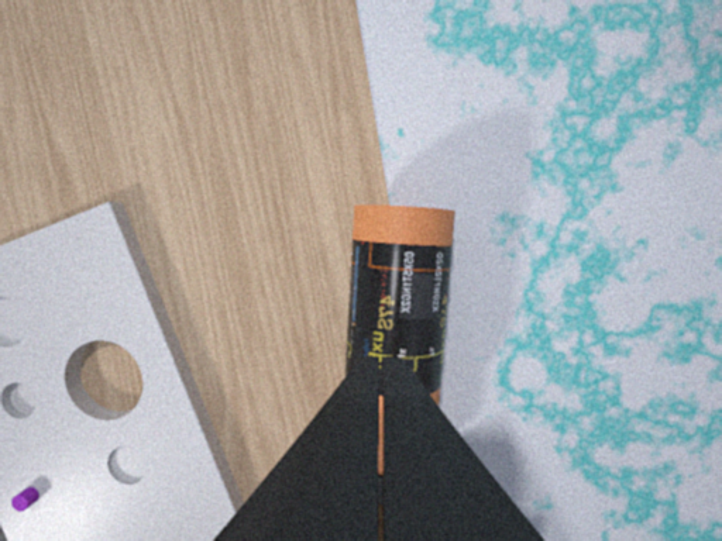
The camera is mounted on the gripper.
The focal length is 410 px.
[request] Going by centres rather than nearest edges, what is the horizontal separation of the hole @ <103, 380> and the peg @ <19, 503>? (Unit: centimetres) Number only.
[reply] 8
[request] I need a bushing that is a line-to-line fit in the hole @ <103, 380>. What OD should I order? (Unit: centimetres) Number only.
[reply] 4
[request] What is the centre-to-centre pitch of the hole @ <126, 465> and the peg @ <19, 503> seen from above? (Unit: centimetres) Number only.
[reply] 6
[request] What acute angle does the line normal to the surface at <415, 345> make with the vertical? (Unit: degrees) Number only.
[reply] 21
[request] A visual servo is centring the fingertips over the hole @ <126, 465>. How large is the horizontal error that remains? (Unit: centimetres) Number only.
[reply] 17
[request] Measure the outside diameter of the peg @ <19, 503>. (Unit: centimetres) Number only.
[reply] 1
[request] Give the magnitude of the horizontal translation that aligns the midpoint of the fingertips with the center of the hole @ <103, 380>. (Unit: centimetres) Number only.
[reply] 16
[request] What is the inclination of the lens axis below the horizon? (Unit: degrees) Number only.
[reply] 82
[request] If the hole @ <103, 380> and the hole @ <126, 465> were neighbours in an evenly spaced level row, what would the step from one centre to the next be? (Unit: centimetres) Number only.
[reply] 5
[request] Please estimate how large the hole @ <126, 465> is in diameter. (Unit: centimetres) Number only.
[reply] 2
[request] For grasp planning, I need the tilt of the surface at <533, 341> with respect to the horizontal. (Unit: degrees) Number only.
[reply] 0
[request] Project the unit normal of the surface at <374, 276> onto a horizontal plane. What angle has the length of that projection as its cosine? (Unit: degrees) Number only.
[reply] 61
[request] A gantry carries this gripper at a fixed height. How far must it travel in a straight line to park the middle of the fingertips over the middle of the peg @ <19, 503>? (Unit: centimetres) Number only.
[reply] 23
